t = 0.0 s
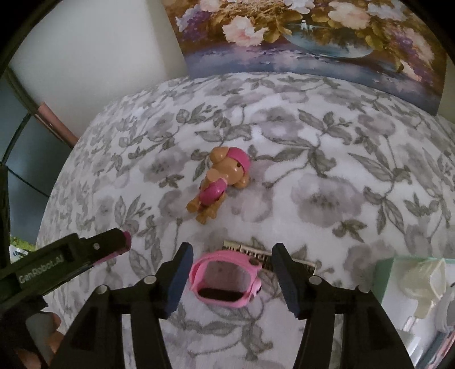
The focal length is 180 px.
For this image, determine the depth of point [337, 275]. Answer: Point [337, 275] sits about 127 millimetres away.
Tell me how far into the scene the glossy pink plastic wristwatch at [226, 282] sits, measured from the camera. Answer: Approximately 153 millimetres.
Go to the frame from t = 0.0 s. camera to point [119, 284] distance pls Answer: It's roughly 179 millimetres from the lens.
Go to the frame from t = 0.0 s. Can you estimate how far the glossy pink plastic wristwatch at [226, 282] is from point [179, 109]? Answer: roughly 308 millimetres
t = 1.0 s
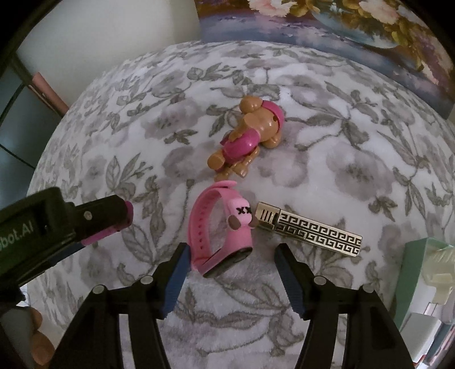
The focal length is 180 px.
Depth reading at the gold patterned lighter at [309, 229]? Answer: It's about 106 millimetres away.
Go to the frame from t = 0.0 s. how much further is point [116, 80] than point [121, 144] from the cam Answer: Roughly 125 millimetres farther from the camera.
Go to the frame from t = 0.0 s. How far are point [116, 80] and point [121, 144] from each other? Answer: About 405 millimetres.
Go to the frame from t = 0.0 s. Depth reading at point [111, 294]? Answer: Its depth is about 64 millimetres.
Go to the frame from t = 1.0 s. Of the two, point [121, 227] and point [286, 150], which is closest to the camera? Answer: Going with point [121, 227].
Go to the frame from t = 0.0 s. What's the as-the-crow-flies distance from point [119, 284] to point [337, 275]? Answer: I get 255 millimetres.
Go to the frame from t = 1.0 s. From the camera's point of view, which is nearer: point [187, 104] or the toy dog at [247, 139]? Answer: The closer one is the toy dog at [247, 139].
